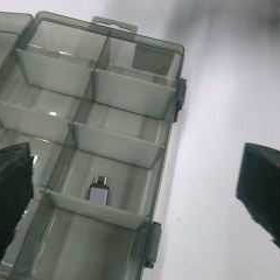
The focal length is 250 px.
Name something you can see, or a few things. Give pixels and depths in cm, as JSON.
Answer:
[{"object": "little plug", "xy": [100, 190], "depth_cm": 18.3}]

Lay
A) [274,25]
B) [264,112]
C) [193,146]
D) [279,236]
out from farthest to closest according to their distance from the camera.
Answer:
[274,25]
[264,112]
[193,146]
[279,236]

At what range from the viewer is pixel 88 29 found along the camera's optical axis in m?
0.214

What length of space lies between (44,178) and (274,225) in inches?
6.11

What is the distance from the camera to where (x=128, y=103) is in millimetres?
216

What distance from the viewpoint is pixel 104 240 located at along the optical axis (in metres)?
0.175

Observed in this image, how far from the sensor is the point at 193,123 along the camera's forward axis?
234 millimetres

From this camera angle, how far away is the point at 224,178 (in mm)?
215

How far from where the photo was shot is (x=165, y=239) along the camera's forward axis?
18.5cm

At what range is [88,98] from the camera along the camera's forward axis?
0.195 meters

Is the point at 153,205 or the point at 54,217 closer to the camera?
the point at 153,205

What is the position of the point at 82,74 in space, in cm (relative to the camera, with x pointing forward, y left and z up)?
(19.5, 4.5, 5.2)

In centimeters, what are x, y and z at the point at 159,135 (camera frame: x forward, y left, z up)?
(22.1, -1.6, 0.3)

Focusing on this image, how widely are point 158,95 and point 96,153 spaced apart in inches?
2.63

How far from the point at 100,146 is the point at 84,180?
3.0 cm

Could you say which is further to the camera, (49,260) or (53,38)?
(53,38)

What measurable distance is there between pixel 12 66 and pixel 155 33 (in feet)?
0.519

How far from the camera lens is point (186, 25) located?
29.0 cm
